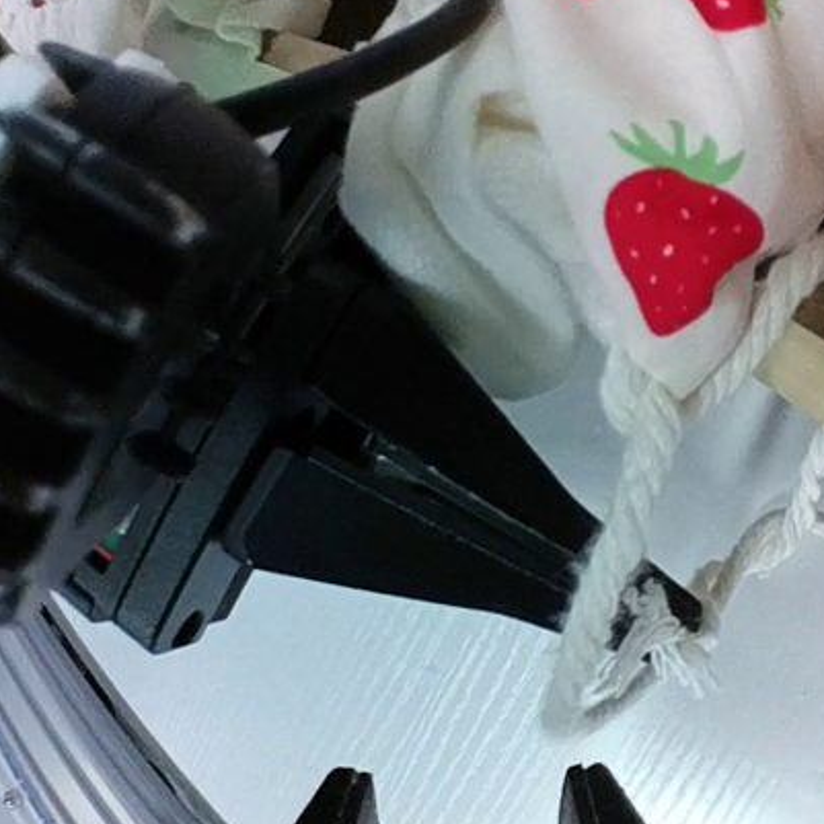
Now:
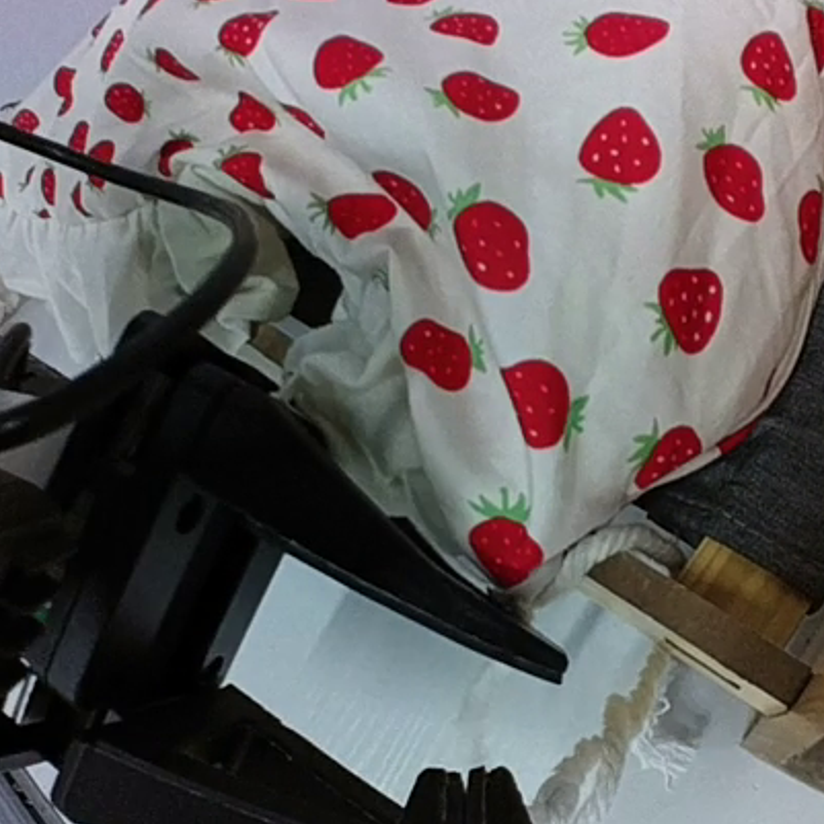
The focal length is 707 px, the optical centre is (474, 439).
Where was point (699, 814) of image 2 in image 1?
out of view
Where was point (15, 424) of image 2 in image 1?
on the gripper
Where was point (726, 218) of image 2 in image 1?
out of view
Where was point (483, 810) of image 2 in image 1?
on the gripper
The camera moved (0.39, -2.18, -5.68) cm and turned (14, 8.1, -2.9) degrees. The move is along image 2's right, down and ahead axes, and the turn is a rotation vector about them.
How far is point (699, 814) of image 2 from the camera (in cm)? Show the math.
Same point in image 1: out of view, so can't triangulate
Depth by eye ≈ 20.0 cm
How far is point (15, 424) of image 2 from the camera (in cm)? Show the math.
Same point in image 1: it moves with the camera, so can't triangulate
Depth by eye ≈ 8.0 cm
